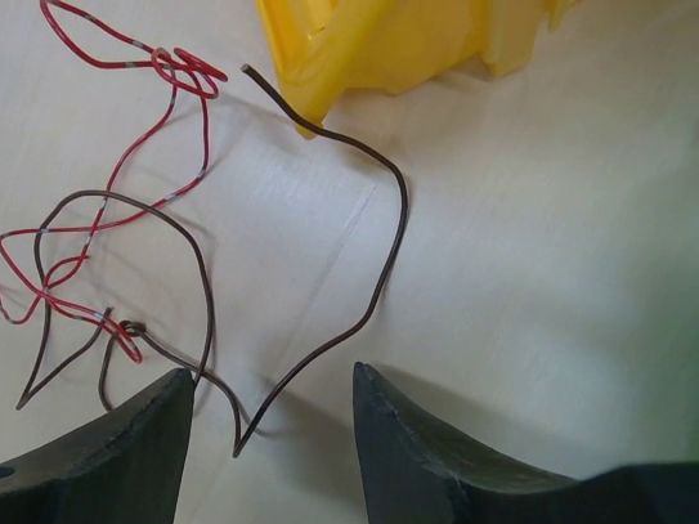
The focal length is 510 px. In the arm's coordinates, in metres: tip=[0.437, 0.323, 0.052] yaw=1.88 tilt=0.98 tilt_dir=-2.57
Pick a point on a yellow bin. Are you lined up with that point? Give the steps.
Yellow bin: at (331, 45)
Going straight down, the gripper lands at: (295, 373)
Offset right in the picture ≈ 0.031 m
Offset up in the picture ≈ 0.074 m
Picture right, in the arm's axes = (cos(yaw), sin(yaw)) = (cos(1.88), sin(1.88)) = (-0.304, 0.953)
Picture up, in the arm's axes = (-sin(yaw), cos(yaw)) = (-0.953, -0.304)
Move = offset right · picture right + offset up · picture up = 0.031 · (-0.304, 0.953) + 0.074 · (-0.953, -0.304) = (-0.080, 0.007) m
Goal = tip + move = (0.437, 0.323) + (-0.080, 0.007) = (0.357, 0.330) m
Distance to move = √((-0.080)² + 0.007²) = 0.080 m
Lined up (within 0.02 m)? 0.080 ≥ 0.02, so no
